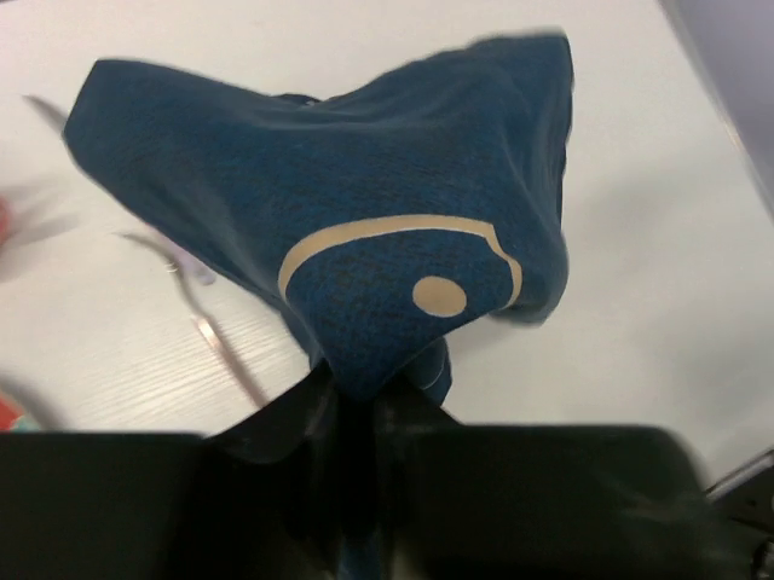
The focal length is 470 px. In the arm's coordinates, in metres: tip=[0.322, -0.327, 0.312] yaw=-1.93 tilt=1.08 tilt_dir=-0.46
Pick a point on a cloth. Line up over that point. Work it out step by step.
Cloth: pixel (363, 230)
Where the gripper would land: (364, 351)
Offset right in the picture ≈ -0.006 m
Offset up in the picture ≈ 0.029 m
Picture right, in the arm's axes = (cos(yaw), sin(yaw)) = (cos(-1.93), sin(-1.93)) = (-0.352, -0.936)
Picture up, in the arm's axes = (-sin(yaw), cos(yaw)) = (0.936, -0.352)
Move = offset right · picture right + offset up · picture up = -0.006 · (-0.352, -0.936) + 0.029 · (0.936, -0.352) = (0.029, -0.005) m
Target = tip + move = (0.322, -0.327) + (0.029, -0.005) = (0.351, -0.332) m
Distance to move = √(0.029² + (-0.005)²) = 0.029 m
Lined up before the move (within 0.02 m)? 0.029 ≥ 0.02, so no
